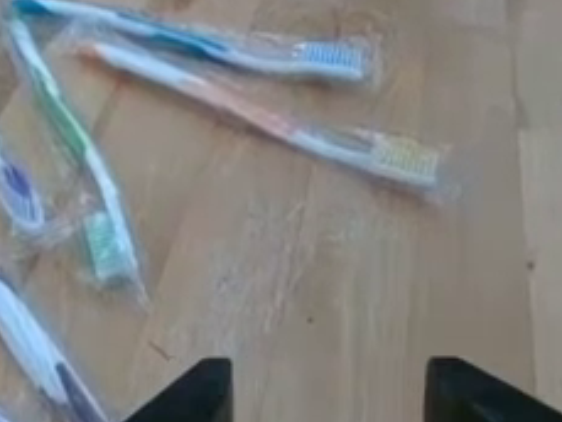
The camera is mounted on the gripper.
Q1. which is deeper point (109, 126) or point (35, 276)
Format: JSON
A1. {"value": "point (109, 126)"}

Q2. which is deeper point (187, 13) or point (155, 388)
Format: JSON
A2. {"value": "point (187, 13)"}

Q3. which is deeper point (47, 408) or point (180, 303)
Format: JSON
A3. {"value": "point (180, 303)"}

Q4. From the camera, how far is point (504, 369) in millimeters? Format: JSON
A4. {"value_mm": 285}

